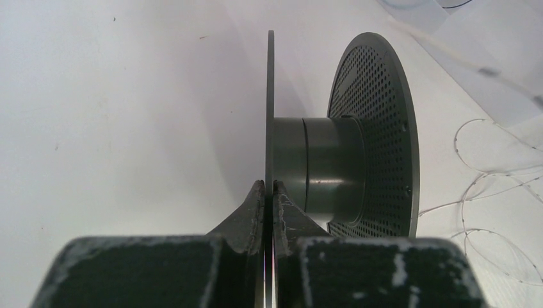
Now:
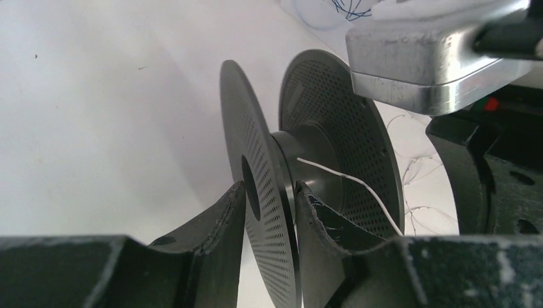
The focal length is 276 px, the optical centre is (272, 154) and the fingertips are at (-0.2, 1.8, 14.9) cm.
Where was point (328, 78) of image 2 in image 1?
[376, 69]
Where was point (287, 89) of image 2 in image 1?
[341, 74]
